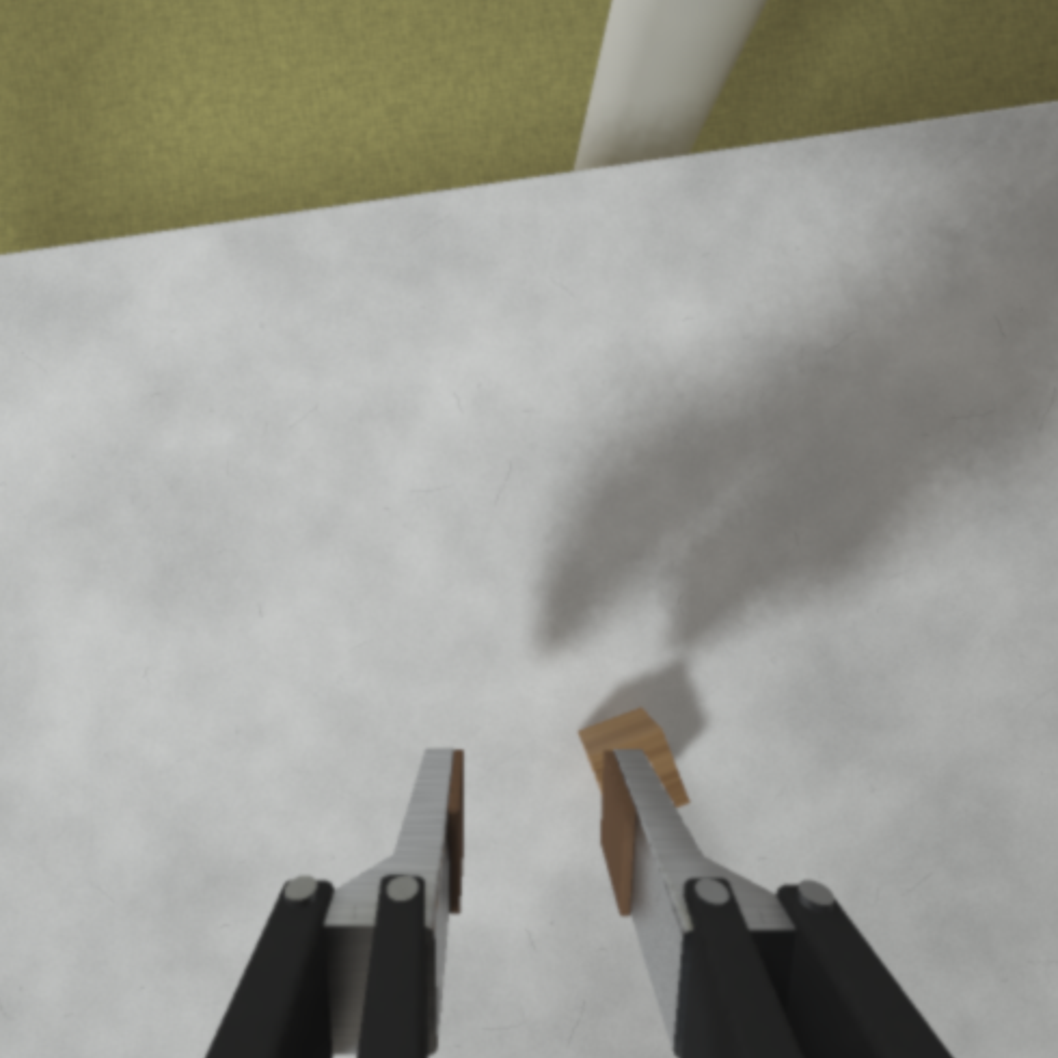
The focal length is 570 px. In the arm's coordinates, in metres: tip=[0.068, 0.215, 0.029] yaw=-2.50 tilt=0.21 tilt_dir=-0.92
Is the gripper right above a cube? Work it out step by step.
Cube: pixel (633, 735)
Where the gripper would land: (520, 724)
Gap right in the image ≈ 0.030 m
Gap up in the image ≈ 0.002 m
Image right, in the arm's axes = (cos(yaw), sin(yaw)) = (cos(-2.50), sin(-2.50)) = (-0.801, -0.598)
Image up, in the arm's axes = (-sin(yaw), cos(yaw)) = (0.598, -0.801)
Move = gap right * image right + gap up * image up = 0.030 * (-0.801, -0.598) + 0.002 * (0.598, -0.801) = (-0.023, -0.020) m
Goal = tip + move = (0.068, 0.215) + (-0.023, -0.020) = (0.045, 0.195) m
Distance to move = sqrt((-0.023)^2 + (-0.020)^2) = 0.030 m
Lined up (within 0.02 m)? 0.030 >= 0.02, so no
